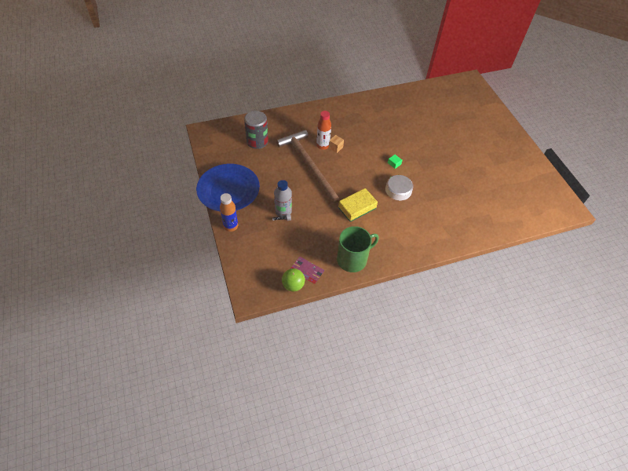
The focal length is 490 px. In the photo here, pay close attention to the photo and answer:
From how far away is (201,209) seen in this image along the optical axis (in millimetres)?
2680

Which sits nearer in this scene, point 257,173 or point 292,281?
point 292,281

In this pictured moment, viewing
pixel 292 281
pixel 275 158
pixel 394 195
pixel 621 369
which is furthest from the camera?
pixel 621 369

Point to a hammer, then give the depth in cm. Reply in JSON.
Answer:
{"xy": [308, 161], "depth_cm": 161.0}

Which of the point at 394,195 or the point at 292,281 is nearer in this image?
the point at 292,281

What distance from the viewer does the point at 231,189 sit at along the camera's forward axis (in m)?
1.557

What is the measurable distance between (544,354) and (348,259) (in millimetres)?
1428

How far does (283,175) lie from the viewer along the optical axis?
1604 mm

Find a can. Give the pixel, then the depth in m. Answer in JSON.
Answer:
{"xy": [256, 129], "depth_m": 1.590}

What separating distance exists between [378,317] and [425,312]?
23.1cm

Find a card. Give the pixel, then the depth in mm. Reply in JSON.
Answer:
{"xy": [308, 269], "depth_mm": 1405}

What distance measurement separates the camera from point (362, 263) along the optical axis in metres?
1.377

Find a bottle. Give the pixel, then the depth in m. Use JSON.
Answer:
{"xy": [282, 198], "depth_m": 1.433}

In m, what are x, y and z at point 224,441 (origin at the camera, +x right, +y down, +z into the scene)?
(-0.370, 0.848, 2.011)

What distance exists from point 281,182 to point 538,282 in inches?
66.48

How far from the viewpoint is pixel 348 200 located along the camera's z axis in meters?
1.511

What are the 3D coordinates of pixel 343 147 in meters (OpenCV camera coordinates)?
(0.102, -0.305, 1.686)

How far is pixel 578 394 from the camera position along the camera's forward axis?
2174 millimetres

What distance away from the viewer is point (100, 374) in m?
2.150

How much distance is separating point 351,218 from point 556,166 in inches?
66.74

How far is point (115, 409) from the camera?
2.068 meters
